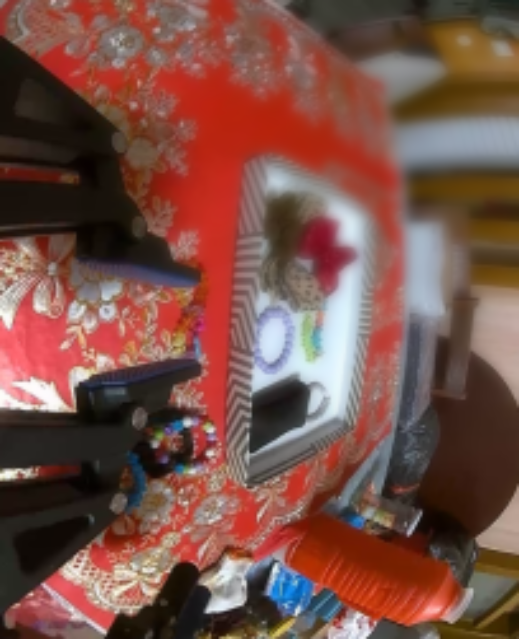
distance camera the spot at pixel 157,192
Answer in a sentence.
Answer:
Looking through the camera, the spot at pixel 157,192 is about 0.203 m away.
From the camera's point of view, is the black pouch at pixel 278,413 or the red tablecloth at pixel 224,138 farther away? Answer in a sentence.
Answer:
Between the black pouch at pixel 278,413 and the red tablecloth at pixel 224,138, the one that lies farther from the camera is the black pouch.
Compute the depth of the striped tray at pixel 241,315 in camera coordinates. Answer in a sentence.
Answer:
Looking through the camera, the striped tray at pixel 241,315 is about 0.253 m away.
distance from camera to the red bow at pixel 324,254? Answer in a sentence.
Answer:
Looking through the camera, the red bow at pixel 324,254 is about 0.314 m away.
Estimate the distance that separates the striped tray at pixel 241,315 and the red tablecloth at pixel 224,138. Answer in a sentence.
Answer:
Between the striped tray at pixel 241,315 and the red tablecloth at pixel 224,138, the distance is 0.174 m.
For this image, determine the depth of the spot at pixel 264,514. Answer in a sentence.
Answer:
Seen from the camera, the spot at pixel 264,514 lies at a depth of 0.341 m.
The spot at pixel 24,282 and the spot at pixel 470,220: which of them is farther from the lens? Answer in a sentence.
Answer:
When the spot at pixel 24,282 and the spot at pixel 470,220 are compared by camera distance, the farther is the spot at pixel 470,220.
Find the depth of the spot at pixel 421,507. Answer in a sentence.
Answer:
The range from the camera to the spot at pixel 421,507 is 1.063 m.
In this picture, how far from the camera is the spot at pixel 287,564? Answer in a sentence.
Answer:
Seen from the camera, the spot at pixel 287,564 lies at a depth of 0.351 m.
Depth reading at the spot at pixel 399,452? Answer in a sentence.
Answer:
The estimated depth of the spot at pixel 399,452 from the camera is 0.805 m.
